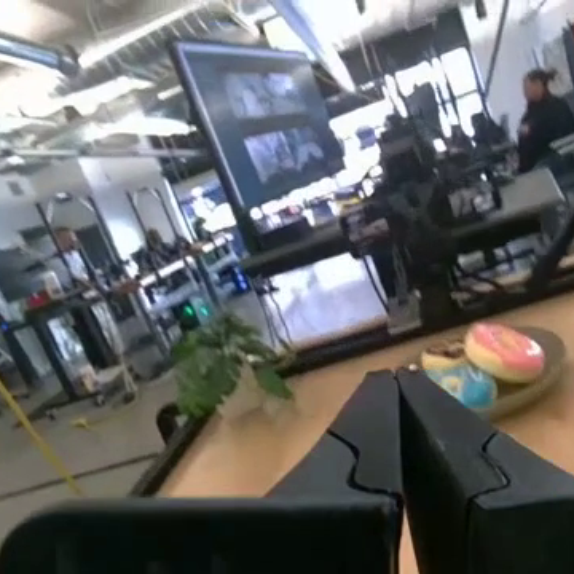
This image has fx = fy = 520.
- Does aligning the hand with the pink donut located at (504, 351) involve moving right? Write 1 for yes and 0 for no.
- 1
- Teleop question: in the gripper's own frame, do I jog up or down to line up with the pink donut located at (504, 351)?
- down
